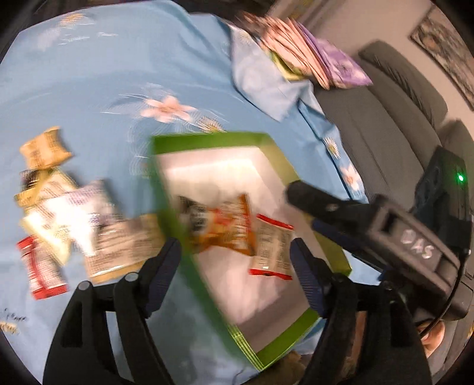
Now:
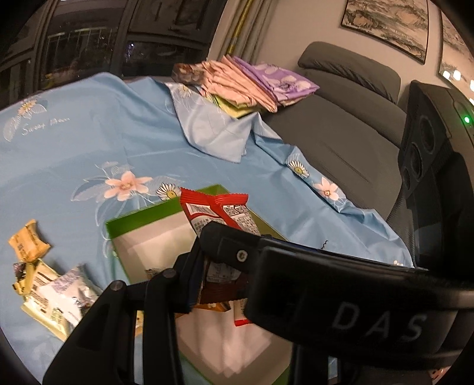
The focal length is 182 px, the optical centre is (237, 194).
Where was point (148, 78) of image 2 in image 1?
[211, 15]
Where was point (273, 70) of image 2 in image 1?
[333, 49]
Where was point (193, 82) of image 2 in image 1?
[255, 33]
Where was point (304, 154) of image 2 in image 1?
[340, 136]
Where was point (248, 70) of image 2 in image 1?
[310, 41]
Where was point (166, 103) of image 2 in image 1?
[224, 44]
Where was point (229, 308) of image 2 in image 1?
[254, 254]
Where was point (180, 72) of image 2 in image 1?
[245, 19]
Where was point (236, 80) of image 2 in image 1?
[297, 45]
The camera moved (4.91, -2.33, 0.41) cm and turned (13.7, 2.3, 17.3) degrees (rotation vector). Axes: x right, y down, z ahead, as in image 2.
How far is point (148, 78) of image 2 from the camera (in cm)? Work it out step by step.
In image 1: (211, 15)
Lens distortion: too large to triangulate
Estimated depth ≈ 45.1 cm
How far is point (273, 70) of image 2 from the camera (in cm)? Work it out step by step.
In image 1: (333, 49)
Lens distortion: too large to triangulate
Estimated depth ≈ 74.7 cm
